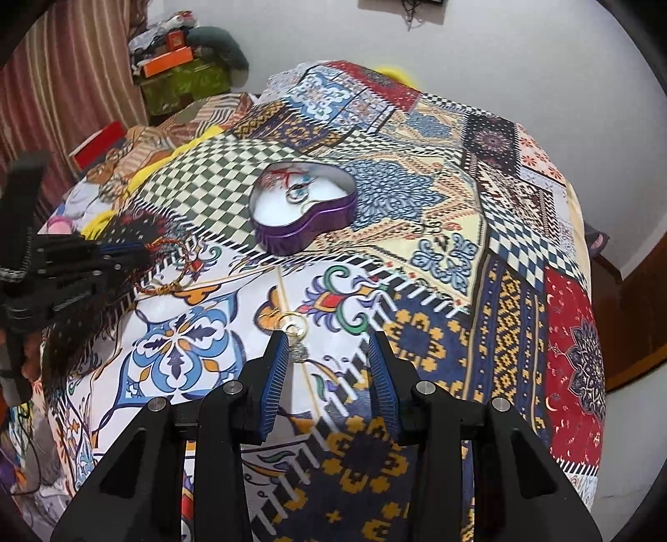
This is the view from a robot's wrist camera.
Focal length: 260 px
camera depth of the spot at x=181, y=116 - 82.1 centimeters
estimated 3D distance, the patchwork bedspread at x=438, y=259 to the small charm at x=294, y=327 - 11.8 centimeters
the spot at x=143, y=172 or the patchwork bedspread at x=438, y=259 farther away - the spot at x=143, y=172
